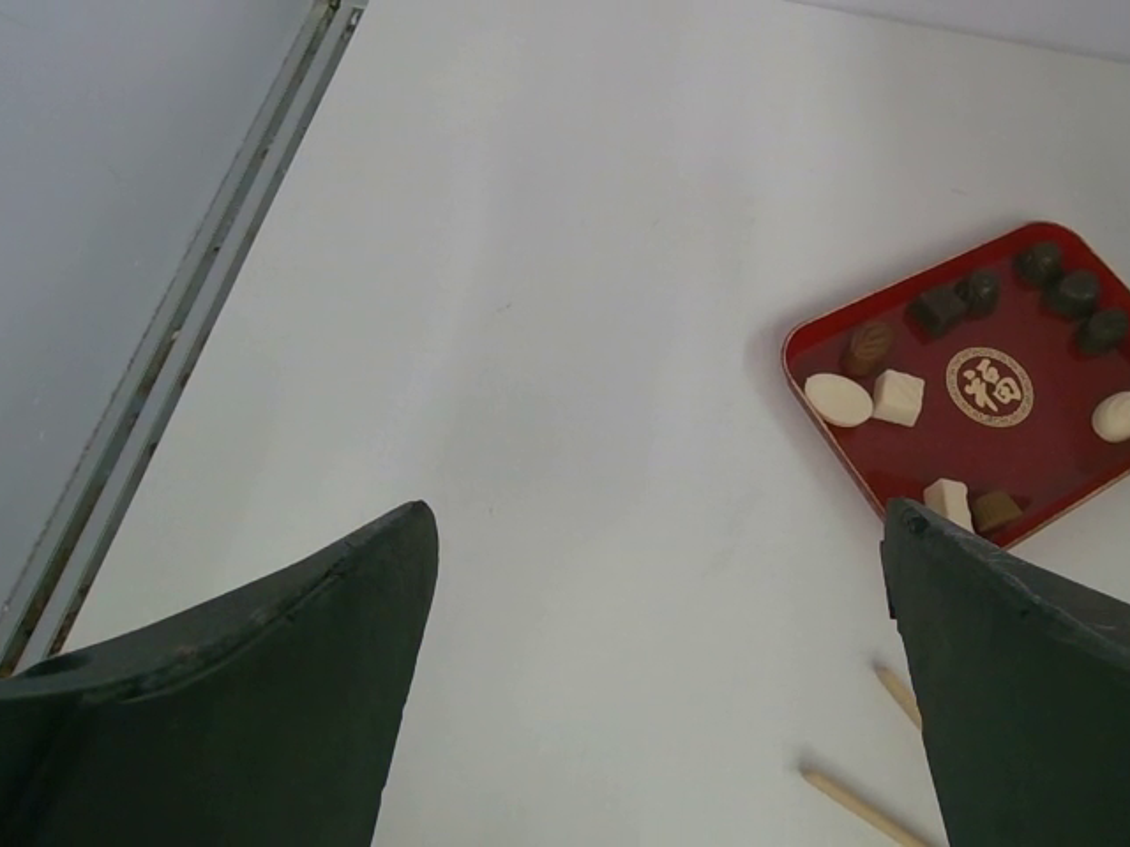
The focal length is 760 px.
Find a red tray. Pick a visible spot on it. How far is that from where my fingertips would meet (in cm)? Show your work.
Where the fingertips would meet: at (657, 517), depth ~ 14.9 cm
Red tray: at (1039, 457), depth ~ 44.5 cm
Forward = object depth - fingertip depth = 44.5 - 14.9 = 29.6 cm
Right of the fingertips ~ 22.1 cm
Down from the fingertips ~ 0.1 cm
Straight-line distance = sqrt(forward**2 + right**2 + down**2) = sqrt(29.6**2 + 22.1**2 + 0.1**2) = 36.9 cm
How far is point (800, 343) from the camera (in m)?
0.454
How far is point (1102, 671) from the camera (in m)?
0.075
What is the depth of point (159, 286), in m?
0.474
